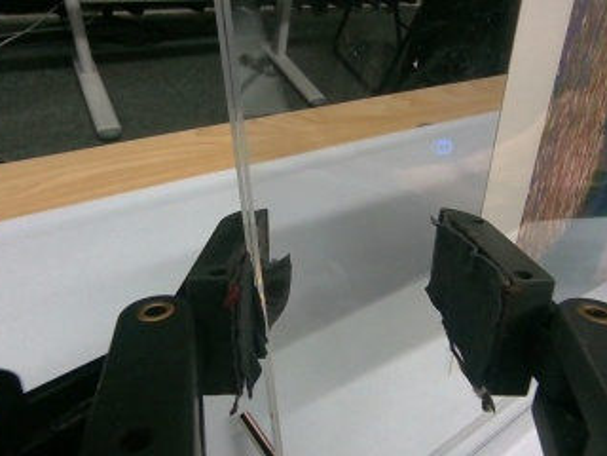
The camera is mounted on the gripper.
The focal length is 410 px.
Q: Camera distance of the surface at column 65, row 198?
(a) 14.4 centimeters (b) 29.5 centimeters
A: b
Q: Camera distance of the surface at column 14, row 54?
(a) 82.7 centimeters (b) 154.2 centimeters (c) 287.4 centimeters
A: b
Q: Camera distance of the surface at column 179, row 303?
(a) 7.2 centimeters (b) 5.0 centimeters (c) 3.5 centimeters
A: a
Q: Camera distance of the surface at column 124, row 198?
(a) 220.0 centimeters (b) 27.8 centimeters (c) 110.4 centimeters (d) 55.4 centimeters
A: b
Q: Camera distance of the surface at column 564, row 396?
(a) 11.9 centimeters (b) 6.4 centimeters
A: b
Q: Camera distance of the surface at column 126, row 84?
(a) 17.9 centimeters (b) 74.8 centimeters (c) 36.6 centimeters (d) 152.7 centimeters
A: d
